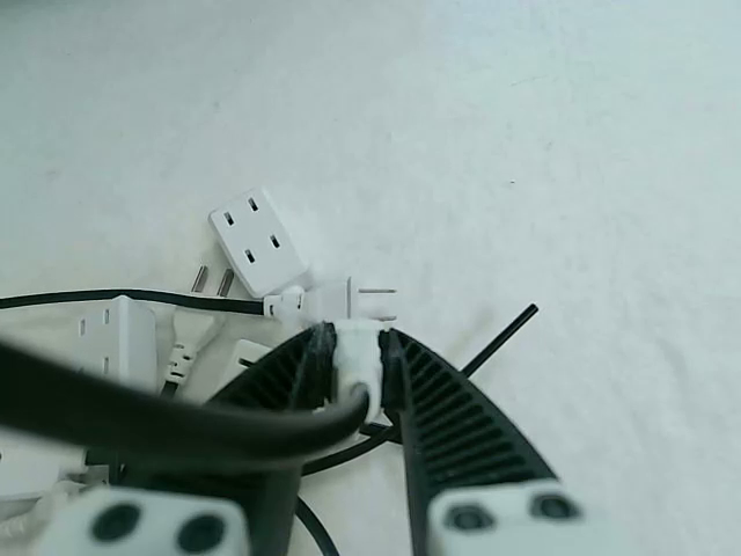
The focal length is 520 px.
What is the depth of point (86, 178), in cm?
28.0
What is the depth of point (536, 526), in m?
0.073
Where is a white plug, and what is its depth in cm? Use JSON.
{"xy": [256, 242], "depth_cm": 22.7}
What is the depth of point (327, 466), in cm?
19.8
